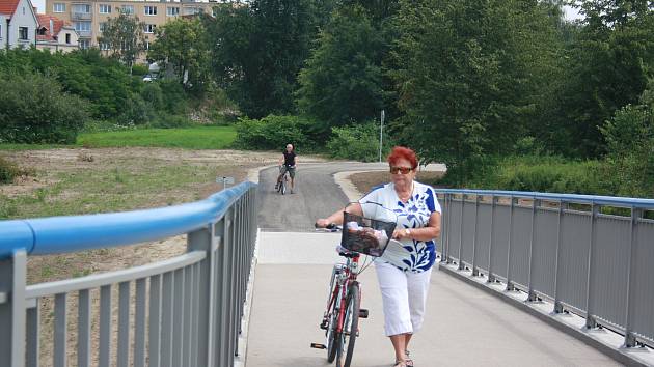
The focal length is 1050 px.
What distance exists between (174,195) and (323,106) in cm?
3840

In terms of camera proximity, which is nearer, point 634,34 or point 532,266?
point 532,266

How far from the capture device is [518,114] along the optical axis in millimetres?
40531

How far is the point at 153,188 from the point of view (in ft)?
117

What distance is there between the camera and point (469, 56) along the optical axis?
129 ft

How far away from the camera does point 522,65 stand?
40250 millimetres

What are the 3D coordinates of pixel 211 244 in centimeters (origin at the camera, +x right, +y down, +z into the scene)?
(-43, 22, 387)

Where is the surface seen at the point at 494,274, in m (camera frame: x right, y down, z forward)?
(2.14, 1.16, 13.37)

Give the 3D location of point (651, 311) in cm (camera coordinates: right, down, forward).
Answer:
(244, 96, 788)

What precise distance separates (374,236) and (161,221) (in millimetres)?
4395

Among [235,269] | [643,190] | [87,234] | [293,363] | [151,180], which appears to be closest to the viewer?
[87,234]

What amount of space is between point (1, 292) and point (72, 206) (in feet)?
91.0

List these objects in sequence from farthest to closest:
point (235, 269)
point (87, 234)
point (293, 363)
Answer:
1. point (293, 363)
2. point (235, 269)
3. point (87, 234)

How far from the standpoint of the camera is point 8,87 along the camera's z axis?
69.0m

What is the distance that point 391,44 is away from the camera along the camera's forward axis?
65.6 metres

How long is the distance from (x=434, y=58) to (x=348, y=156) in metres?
23.5

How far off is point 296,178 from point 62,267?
95.7 feet

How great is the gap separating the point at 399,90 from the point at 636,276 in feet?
153

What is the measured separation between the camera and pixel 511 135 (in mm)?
41469

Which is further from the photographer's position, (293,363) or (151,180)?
(151,180)

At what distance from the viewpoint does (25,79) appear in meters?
72.8

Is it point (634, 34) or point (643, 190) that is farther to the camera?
point (634, 34)

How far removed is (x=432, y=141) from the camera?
135ft
